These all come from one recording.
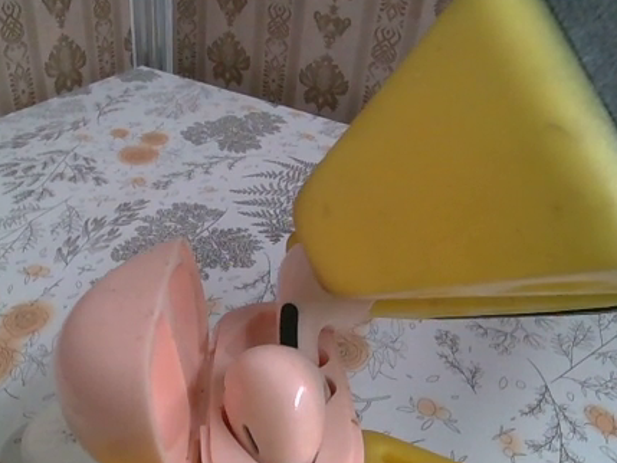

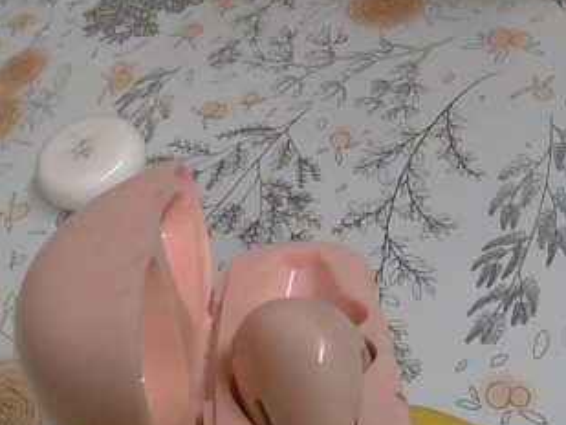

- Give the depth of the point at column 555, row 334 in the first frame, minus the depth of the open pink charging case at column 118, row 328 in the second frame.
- 34.1 centimeters.
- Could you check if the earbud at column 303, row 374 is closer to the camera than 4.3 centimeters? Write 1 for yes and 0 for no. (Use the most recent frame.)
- 0
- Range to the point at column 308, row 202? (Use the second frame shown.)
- 29.3 centimeters.
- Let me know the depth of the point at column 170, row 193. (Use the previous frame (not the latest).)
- 49.8 centimeters.
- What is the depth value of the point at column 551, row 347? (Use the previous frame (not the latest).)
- 39.0 centimeters.
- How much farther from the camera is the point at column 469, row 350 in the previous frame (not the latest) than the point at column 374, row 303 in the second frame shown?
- 29.0 centimeters.
